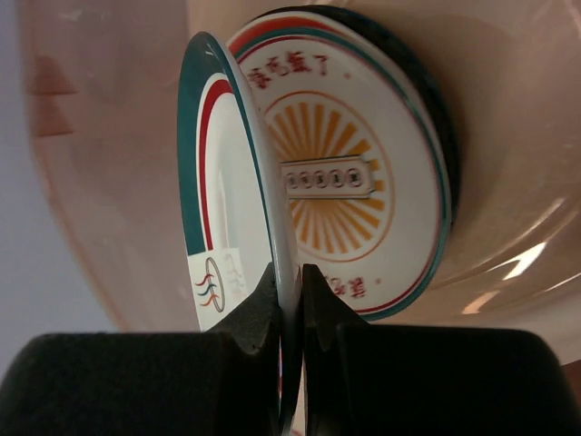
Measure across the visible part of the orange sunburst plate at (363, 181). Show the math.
Physical size ≈ 17.8 cm
Opposite edges: (316, 32), (402, 307)
Size in the image = √((402 - 316)² + (307 - 32)²) = 288 px
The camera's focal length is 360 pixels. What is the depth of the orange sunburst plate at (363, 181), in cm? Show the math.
Distance from the camera = focal length · physical size / size in the image = 360 · 17.8 / 288 = 22.2 cm
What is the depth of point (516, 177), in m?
0.202
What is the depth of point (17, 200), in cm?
30.3
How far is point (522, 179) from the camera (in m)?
0.200
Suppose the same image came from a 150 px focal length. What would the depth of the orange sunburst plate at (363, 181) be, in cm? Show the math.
Distance from the camera = focal length · physical size / size in the image = 150 · 17.8 / 288 = 9.3 cm
